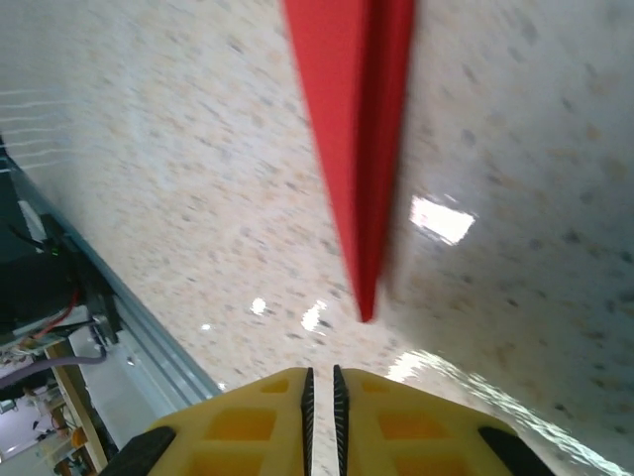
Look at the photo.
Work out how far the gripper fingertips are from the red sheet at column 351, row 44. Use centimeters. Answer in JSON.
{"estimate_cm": 7.7}
